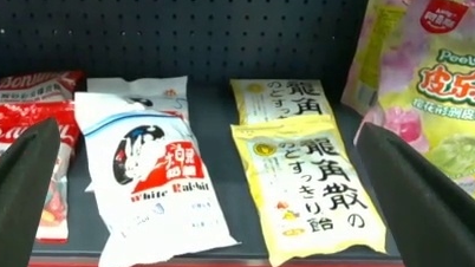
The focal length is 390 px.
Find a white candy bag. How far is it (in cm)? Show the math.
Pixel: (148, 168)
Opposite edges: (90, 184), (201, 159)
Size in the image = sqrt((201 - 90)^2 + (184 - 159)^2) = 114 px
True size ≈ 10.6 cm
Depth = focal length * true size / size in the image = 390 * 10.6 / 114 = 36.3 cm
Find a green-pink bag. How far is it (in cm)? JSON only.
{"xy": [455, 72], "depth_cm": 32.5}
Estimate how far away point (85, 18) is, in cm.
45.1
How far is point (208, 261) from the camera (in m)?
0.337
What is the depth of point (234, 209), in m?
0.371
